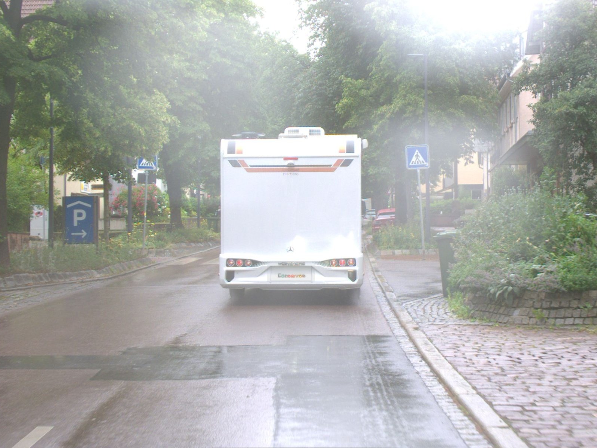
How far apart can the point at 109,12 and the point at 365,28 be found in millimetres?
18335

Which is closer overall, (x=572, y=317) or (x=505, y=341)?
(x=505, y=341)

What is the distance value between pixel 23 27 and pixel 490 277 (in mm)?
13246

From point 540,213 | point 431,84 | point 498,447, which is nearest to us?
point 498,447

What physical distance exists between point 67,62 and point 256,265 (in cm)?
967

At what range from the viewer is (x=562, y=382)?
1076 cm

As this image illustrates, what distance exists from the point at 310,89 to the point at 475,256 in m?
27.7

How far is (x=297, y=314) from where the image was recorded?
19.3m

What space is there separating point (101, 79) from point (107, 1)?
95.8 inches

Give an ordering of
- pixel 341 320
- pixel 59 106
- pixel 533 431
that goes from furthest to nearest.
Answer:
pixel 59 106 → pixel 341 320 → pixel 533 431

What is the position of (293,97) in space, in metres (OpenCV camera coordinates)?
(-0.17, -4.68, 47.62)

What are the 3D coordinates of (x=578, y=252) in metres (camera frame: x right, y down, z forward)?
(3.64, 0.37, 16.67)

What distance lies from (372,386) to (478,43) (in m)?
25.7

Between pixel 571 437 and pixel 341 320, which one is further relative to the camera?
pixel 341 320

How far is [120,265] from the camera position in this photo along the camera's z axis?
31.0 m

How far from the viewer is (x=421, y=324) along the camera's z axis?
16485mm

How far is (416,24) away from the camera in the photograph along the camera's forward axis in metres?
45.1

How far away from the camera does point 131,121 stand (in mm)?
34413

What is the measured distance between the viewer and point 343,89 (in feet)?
151

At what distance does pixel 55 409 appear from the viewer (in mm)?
9869

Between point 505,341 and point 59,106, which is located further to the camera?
point 59,106

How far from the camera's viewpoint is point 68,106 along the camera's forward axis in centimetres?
3394

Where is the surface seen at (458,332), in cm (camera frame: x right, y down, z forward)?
(191, 129, 1522)
